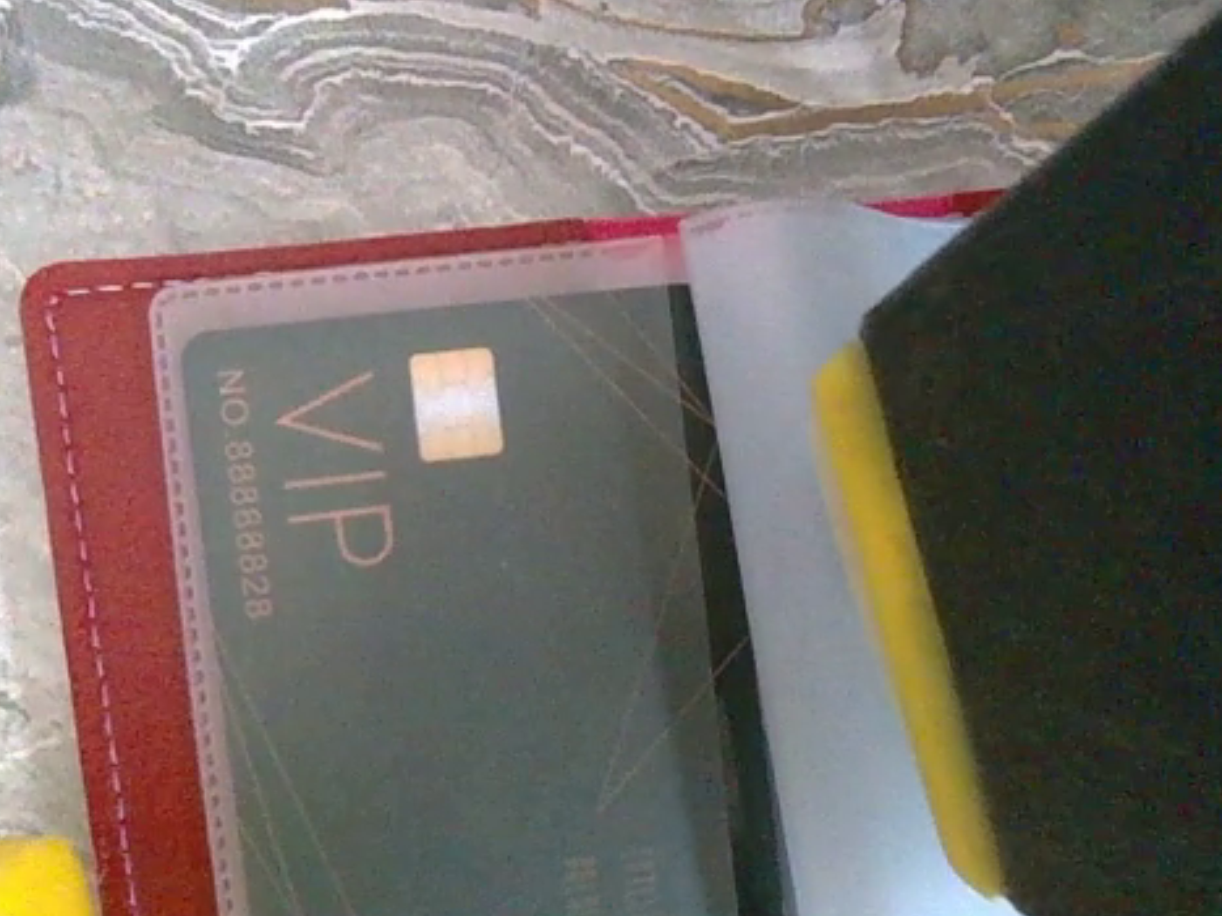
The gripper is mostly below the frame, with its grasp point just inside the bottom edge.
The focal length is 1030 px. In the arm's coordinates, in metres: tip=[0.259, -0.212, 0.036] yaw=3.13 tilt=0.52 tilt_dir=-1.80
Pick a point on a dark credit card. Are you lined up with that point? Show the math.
Dark credit card: pixel (467, 747)
Where the gripper would land: (579, 851)
Offset right in the picture ≈ -0.012 m
Offset up in the picture ≈ 0.012 m
Picture right, in the arm's axes = (cos(yaw), sin(yaw)) = (cos(3.13), sin(3.13)) = (-1.000, 0.012)
Picture up, in the arm's axes = (-sin(yaw), cos(yaw)) = (-0.012, -1.000)
Move = offset right × picture right + offset up × picture up = -0.012 × (-1.000, 0.012) + 0.012 × (-0.012, -1.000) = (0.012, -0.012) m
Goal = tip + move = (0.259, -0.212) + (0.012, -0.012) = (0.271, -0.224) m
Distance to move = √(0.012² + (-0.012)²) = 0.017 m
Lined up (within 0.02 m)? 0.017 < 0.02, so yes
